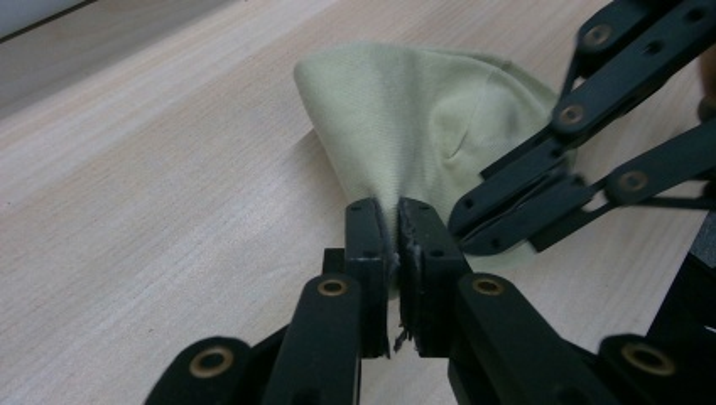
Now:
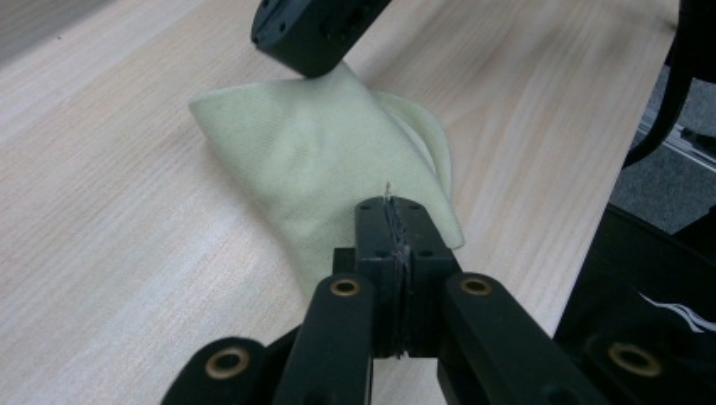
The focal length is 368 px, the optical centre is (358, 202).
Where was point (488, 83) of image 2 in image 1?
hidden
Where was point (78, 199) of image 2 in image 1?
[261, 144]
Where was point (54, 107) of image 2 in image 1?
[243, 59]
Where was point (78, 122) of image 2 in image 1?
[261, 76]
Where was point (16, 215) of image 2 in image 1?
[212, 147]
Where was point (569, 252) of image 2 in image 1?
[657, 273]
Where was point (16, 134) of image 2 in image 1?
[212, 77]
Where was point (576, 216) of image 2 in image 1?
[665, 244]
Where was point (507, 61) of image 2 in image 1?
hidden
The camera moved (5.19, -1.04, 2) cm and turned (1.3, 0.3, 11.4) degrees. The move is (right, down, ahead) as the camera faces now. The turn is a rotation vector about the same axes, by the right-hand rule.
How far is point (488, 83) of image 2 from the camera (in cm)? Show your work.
Match in image 1: hidden, so can't triangulate
Depth by eye ≈ 16.4 cm
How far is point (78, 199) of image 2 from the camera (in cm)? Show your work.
Match in image 1: (261, 144)
Lens distortion: small
With the camera's turn undone = (261, 144) rotated by (-1.3, -0.3, -11.4) degrees = (250, 173)
Parallax in x = 250 - 78 = 172 px
Pixels from centre = 250 - 358 = -108 px
Depth = (focal length * move right - pixels from centre * move ahead) / parallax = (368 * 5.19 - (-108) * 2) / 172 = (1909.92 - (-216)) / 172 = 2125.92 / 172 = 12.4 cm
